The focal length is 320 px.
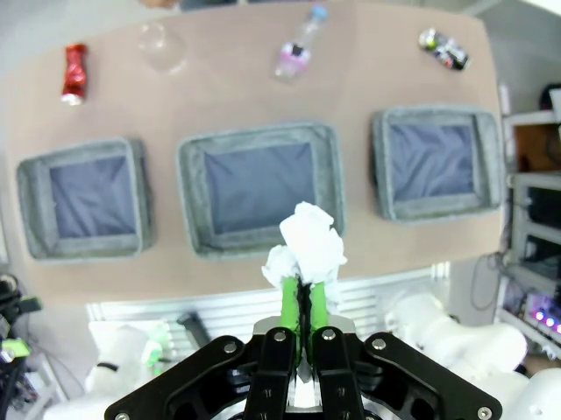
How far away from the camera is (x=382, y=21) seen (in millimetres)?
578

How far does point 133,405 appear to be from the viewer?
3.01 inches

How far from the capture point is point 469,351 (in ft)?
1.784

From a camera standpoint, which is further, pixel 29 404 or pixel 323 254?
pixel 29 404

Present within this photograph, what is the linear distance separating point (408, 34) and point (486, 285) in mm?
1794

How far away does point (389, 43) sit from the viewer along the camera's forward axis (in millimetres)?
588

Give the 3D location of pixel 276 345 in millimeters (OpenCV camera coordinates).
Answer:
(-1, 42, 101)

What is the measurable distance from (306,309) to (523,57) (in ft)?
7.757

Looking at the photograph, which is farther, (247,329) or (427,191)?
(247,329)

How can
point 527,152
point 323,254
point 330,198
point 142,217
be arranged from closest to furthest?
point 323,254
point 142,217
point 330,198
point 527,152

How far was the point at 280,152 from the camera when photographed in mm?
611

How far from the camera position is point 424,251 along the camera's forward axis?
0.679 m

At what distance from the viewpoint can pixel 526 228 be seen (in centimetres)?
148.1

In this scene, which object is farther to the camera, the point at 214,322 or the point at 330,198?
the point at 214,322

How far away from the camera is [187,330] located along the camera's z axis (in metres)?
0.783

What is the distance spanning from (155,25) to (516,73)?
2074mm

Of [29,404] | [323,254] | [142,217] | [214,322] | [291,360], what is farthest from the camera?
[29,404]

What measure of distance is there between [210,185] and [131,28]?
38.4 centimetres

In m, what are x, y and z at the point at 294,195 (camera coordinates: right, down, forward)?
(0.031, -0.043, 0.628)

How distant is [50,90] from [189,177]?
0.403m

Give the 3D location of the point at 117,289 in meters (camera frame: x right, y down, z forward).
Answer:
(-0.355, 0.158, 0.643)

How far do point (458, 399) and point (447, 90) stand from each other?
71.9cm

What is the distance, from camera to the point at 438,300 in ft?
2.711
